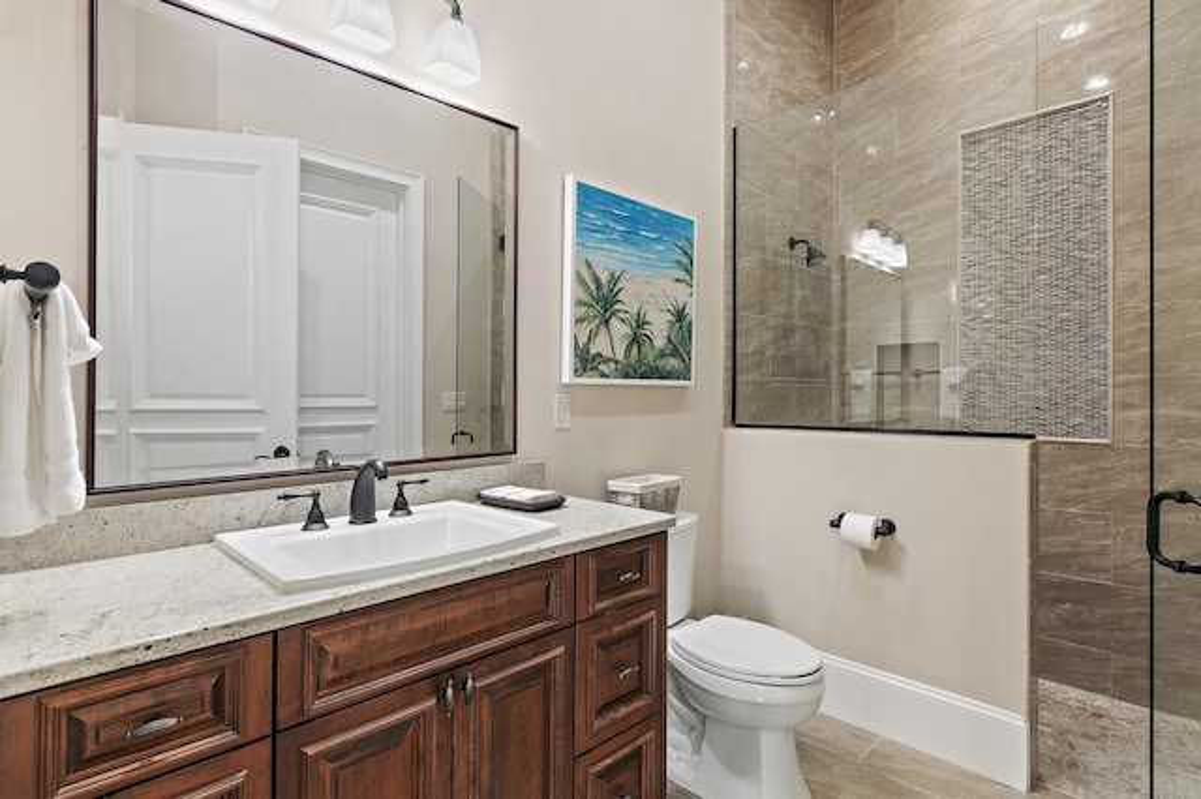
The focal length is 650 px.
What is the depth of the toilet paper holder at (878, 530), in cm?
229.3
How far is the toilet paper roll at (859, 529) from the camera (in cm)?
230.3
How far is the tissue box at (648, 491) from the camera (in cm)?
222.9
